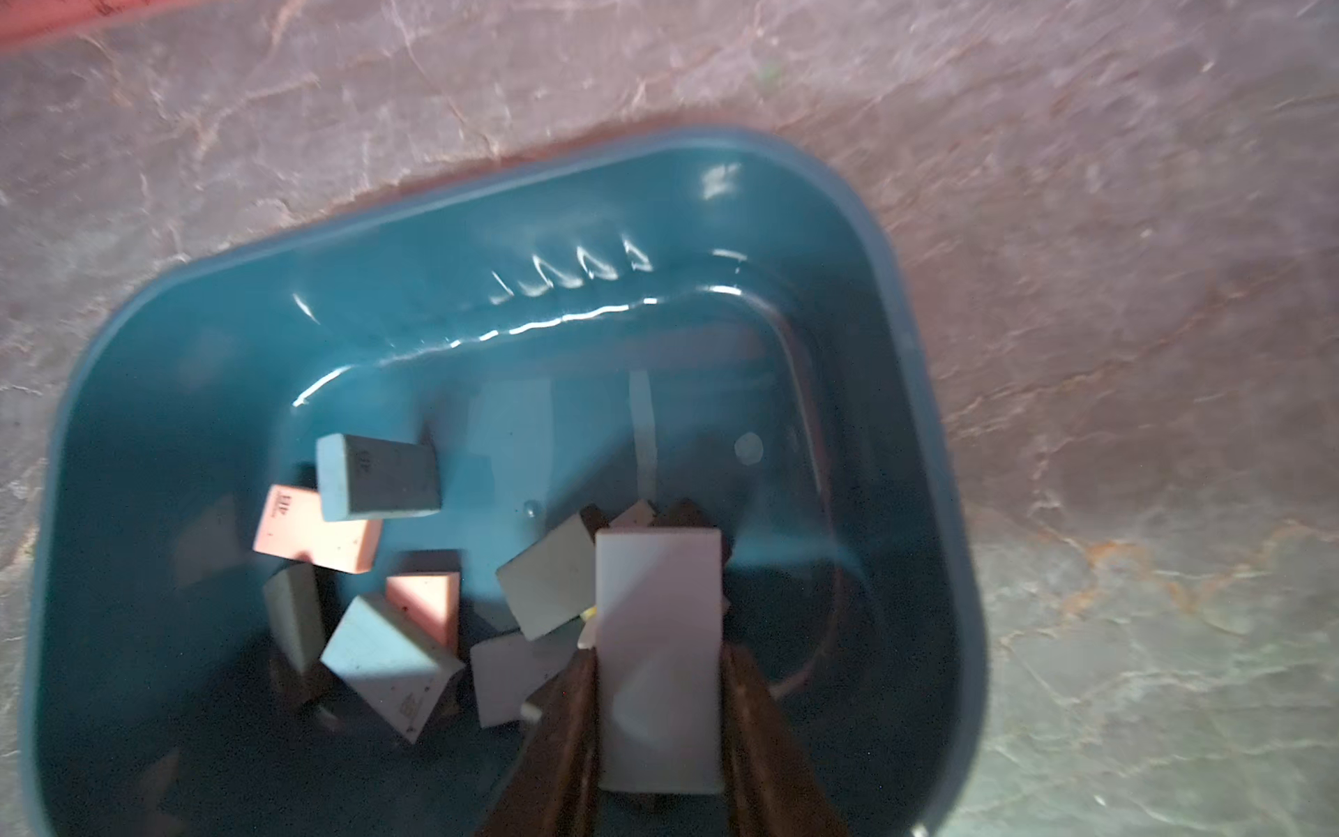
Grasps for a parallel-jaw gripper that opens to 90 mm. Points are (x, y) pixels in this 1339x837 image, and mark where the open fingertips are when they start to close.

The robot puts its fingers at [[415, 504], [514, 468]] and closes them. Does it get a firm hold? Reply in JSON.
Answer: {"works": false, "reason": "finger_hits_object"}

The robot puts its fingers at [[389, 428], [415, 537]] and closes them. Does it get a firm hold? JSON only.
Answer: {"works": true}

